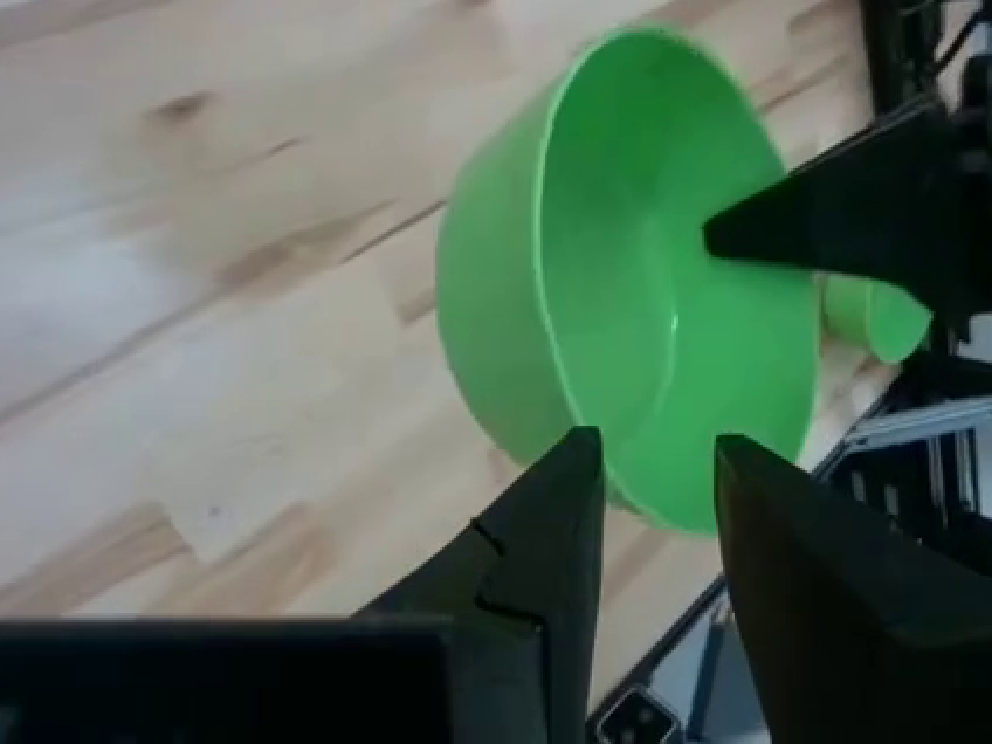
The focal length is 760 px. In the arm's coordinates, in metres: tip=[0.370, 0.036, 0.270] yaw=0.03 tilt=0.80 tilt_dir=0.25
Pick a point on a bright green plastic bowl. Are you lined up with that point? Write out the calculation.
Bright green plastic bowl: pixel (618, 333)
Spot straight below the gripper: (143, 285)
Error right in the image ≈ 0.082 m
Error up in the image ≈ -0.005 m
Image right, in the arm's axes = (cos(yaw), sin(yaw)) = (cos(0.03), sin(0.03)) = (1.000, 0.030)
Image up, in the arm's axes = (-sin(yaw), cos(yaw)) = (-0.030, 1.000)
Move = error right · image right + error up · image up = 0.082 · (1.000, 0.030) + (-0.005) · (-0.030, 1.000) = (0.082, -0.003) m
Goal = tip + move = (0.370, 0.036) + (0.082, -0.003) = (0.452, 0.033) m
Distance to move = √(0.082² + (-0.003)²) = 0.082 m
Lined up (within 0.02 m)? 0.082 ≥ 0.02, so no
